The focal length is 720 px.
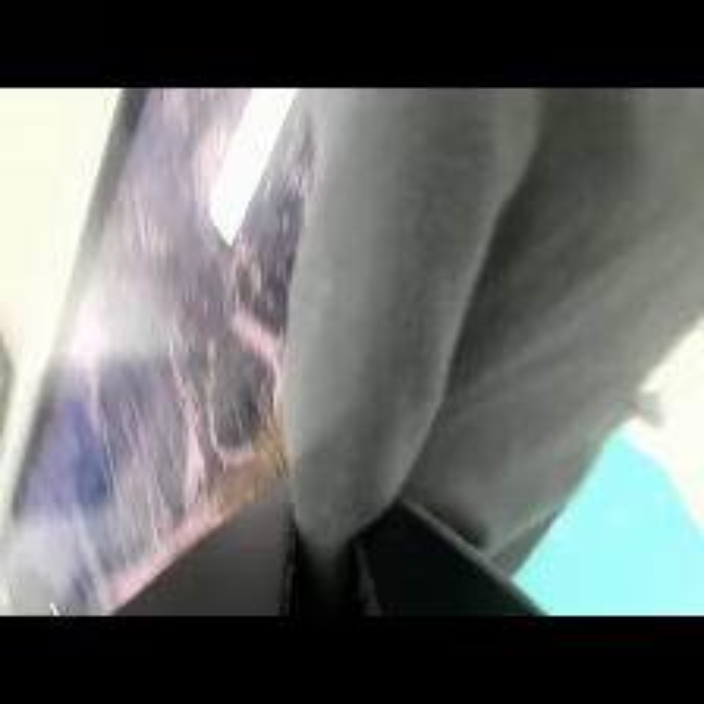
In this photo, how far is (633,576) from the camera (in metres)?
0.445

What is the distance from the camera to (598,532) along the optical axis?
45.8 centimetres

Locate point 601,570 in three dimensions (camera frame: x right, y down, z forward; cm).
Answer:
(18.9, 11.4, 45.9)

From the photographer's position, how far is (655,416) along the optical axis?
42.1cm

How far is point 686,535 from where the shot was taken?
16.54 inches

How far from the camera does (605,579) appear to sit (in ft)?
1.501

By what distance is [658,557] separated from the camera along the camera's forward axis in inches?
17.06

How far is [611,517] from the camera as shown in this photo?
45.0cm

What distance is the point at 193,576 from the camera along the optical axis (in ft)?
0.430

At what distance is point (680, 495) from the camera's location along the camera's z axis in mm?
419
